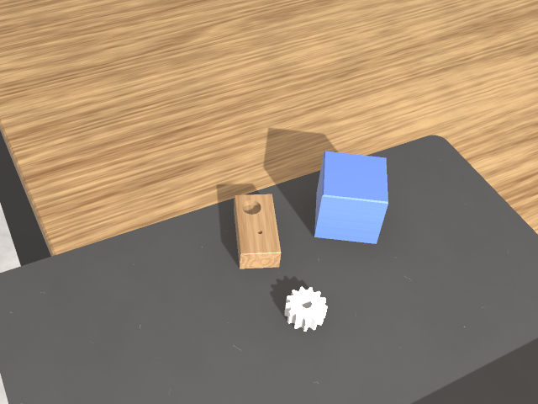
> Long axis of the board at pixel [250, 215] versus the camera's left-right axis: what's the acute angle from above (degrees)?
84
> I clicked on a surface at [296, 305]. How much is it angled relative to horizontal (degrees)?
0
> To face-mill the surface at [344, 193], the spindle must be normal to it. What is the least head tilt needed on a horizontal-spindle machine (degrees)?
88
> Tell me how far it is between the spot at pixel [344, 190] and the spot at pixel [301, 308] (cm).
10.4
